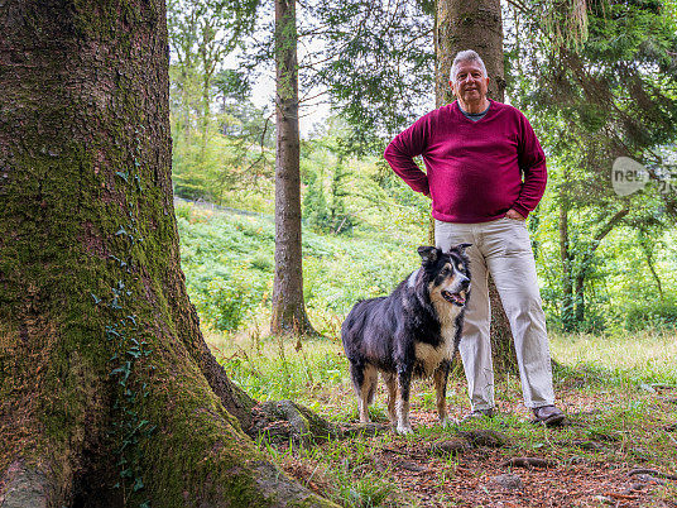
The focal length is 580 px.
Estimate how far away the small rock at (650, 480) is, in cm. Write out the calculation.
Opposite edges: (630, 481), (665, 481)
Real size: about 15.5 cm
Size in the image = 665 - 630 = 35 px
Depth = focal length * real size / size in the image = 580 * 15.5 / 35 = 256.9 cm
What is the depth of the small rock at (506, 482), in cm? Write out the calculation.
Opposite edges: (491, 481), (522, 482)
Real size: about 14.0 cm
Size in the image = sqrt((522 - 491)^2 + (482 - 481)^2) = 31 px
Depth = focal length * real size / size in the image = 580 * 14.0 / 31 = 261.9 cm
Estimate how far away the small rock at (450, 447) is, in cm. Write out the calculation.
Opposite edges: (430, 447), (470, 447)
Real size: about 20.8 cm
Size in the image = 470 - 430 = 40 px
Depth = focal length * real size / size in the image = 580 * 20.8 / 40 = 301.6 cm
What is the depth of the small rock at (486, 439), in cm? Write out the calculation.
Opposite edges: (463, 438), (505, 438)
Real size: about 23.0 cm
Size in the image = 505 - 463 = 42 px
Depth = focal length * real size / size in the image = 580 * 23.0 / 42 = 317.6 cm
